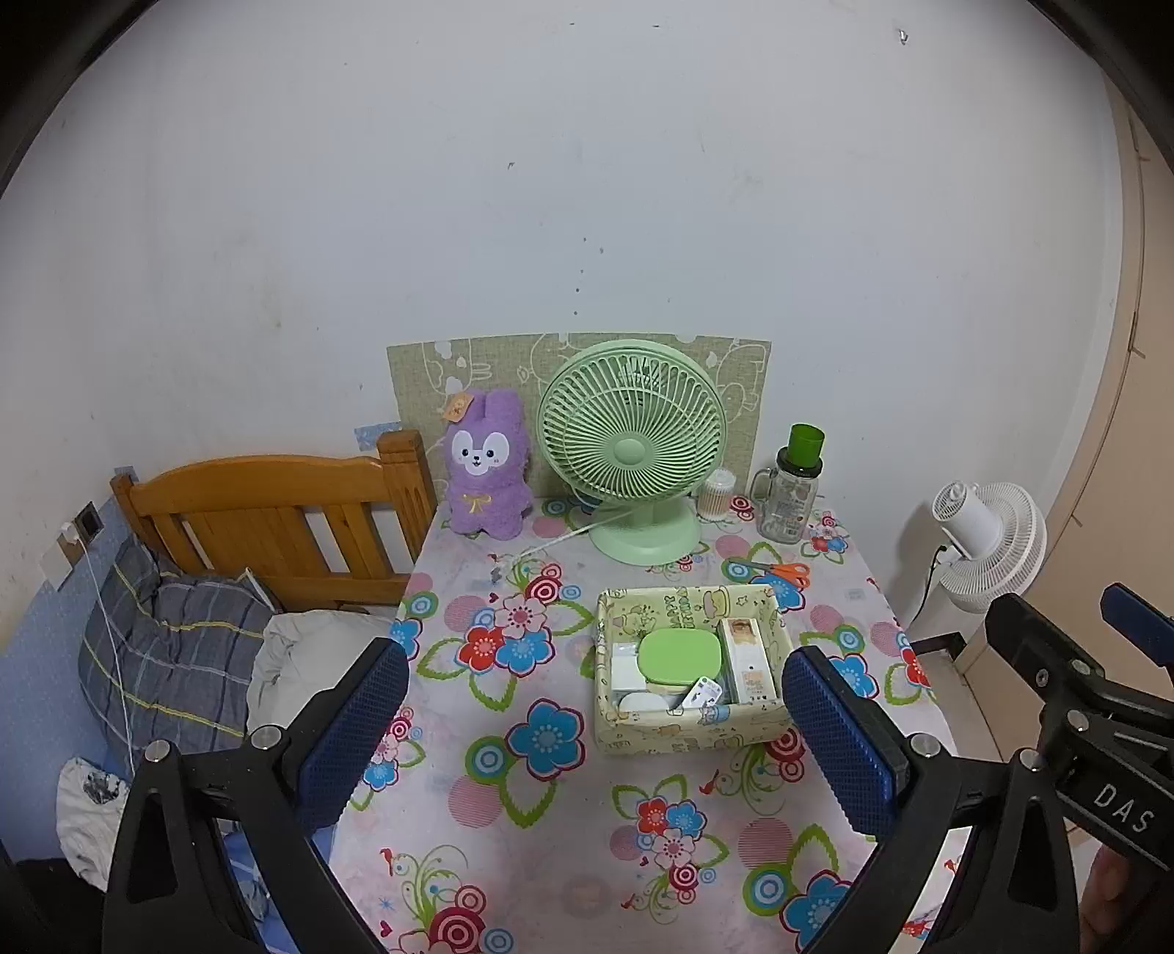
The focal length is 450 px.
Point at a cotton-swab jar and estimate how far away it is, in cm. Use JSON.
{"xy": [715, 494], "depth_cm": 69.7}
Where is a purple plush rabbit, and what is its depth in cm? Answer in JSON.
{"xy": [489, 467], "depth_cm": 63.8}
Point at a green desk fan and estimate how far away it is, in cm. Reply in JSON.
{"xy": [633, 446], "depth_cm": 48.1}
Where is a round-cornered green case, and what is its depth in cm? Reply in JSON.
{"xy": [679, 654], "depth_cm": 46.9}
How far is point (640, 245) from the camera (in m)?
0.539
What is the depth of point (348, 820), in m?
0.334
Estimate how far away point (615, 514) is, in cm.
69.8
